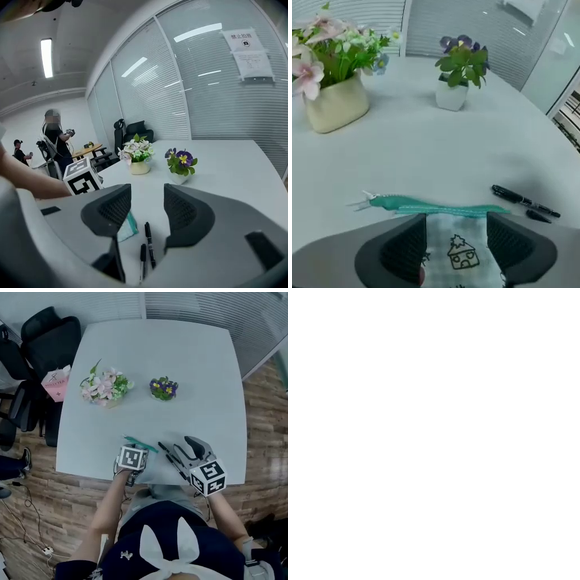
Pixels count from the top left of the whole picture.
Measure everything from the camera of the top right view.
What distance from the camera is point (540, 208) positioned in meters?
0.125

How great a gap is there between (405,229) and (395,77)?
0.446m

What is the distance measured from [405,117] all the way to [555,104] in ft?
6.966

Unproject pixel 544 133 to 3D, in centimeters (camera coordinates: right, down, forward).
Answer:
(33.4, -4.2, 28.1)

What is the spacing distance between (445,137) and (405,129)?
2.84 inches

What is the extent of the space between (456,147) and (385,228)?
0.528ft

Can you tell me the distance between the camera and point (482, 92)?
0.393 m

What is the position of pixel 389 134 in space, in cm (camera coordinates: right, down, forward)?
(-8.0, -1.7, 20.5)

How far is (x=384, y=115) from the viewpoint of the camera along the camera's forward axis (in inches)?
9.43

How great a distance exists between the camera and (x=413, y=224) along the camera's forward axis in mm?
69

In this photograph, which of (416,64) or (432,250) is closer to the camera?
(432,250)

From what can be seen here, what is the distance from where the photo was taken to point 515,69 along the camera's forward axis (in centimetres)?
81.4

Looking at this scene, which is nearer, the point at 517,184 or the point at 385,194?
the point at 385,194

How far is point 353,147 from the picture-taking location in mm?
178

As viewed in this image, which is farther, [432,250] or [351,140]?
[351,140]

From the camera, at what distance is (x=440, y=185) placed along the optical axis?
15.1 cm

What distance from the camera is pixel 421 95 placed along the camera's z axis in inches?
12.22
